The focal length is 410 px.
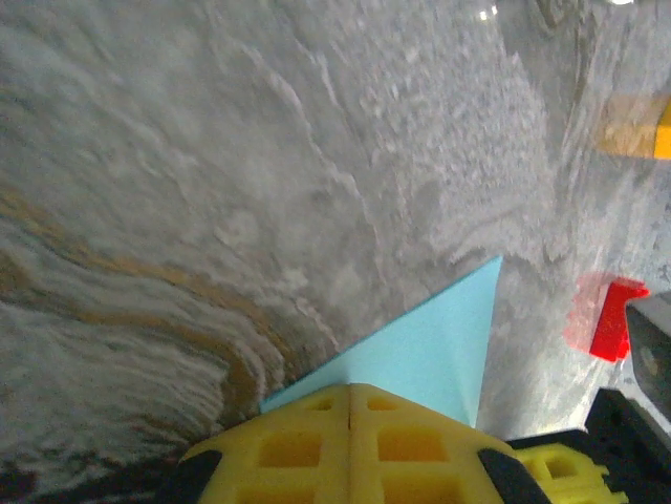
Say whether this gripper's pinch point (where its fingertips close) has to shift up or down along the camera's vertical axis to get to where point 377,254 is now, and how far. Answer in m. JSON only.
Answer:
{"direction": "up", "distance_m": 0.035}

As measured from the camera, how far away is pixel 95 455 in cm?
5.5

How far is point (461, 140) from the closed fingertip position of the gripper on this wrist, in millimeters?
69

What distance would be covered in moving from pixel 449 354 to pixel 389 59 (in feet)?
0.30

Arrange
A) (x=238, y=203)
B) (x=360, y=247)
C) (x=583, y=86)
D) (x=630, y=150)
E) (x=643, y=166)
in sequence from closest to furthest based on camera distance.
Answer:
(x=238, y=203)
(x=360, y=247)
(x=583, y=86)
(x=630, y=150)
(x=643, y=166)

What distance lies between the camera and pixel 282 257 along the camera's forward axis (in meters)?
0.07

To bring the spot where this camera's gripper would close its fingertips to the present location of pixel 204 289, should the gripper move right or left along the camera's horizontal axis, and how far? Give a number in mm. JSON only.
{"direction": "left", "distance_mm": 21}

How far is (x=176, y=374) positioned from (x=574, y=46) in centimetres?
15.6

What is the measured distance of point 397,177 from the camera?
0.09m

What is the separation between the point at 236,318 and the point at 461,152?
0.07m

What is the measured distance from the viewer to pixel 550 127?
14.2cm

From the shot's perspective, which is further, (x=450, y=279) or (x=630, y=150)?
(x=630, y=150)

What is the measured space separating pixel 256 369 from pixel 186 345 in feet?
0.05

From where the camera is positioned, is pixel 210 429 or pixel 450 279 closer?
pixel 210 429

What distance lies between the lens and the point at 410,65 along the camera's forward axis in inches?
3.16

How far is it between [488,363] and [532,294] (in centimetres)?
4.0

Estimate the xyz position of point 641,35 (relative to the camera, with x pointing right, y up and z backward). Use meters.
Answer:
(0.142, 0.103, -0.193)

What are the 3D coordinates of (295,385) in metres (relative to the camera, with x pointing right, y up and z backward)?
(-0.009, -0.026, -0.081)

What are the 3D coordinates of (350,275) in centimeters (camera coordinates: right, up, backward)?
(0.2, -0.5, -8.4)

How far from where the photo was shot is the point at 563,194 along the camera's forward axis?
0.567 ft

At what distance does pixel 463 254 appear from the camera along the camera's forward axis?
0.12 m

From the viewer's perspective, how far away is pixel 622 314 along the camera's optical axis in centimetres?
32.1

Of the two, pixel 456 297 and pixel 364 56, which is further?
pixel 456 297

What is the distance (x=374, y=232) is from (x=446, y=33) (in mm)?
44

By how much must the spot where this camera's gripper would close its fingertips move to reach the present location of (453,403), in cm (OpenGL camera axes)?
(3.9, -1.9, -5.4)

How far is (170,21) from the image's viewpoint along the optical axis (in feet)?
0.16

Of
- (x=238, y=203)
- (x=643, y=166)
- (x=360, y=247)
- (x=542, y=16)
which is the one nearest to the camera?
(x=238, y=203)
